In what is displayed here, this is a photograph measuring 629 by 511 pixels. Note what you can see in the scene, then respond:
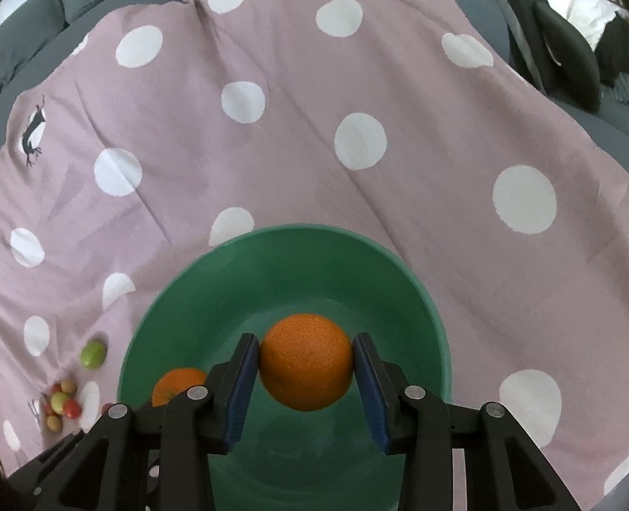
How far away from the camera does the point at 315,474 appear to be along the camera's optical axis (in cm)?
14.7

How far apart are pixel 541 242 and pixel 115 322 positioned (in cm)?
48.6

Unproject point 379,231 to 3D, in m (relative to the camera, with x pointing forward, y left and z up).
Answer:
(0.287, -0.068, 0.025)

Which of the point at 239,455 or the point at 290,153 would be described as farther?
the point at 290,153

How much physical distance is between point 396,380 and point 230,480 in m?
0.16

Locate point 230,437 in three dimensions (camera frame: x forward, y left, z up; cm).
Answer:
(6.2, 2.3, -5.0)

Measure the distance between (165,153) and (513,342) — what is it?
43.4 cm

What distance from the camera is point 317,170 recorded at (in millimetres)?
332

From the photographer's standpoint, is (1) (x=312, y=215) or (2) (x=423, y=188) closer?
(2) (x=423, y=188)

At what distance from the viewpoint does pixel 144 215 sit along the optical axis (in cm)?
32.6

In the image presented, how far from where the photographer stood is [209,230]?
0.36 m

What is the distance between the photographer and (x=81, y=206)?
27.4 cm

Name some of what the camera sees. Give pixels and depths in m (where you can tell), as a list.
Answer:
- grey sofa (82, 3)
- green bowl (309, 248): 0.199 m

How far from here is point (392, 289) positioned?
0.526ft

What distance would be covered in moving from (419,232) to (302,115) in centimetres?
20.7

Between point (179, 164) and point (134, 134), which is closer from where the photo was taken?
point (134, 134)

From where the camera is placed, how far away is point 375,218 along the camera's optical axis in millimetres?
292

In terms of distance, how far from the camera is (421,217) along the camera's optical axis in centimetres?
26.5
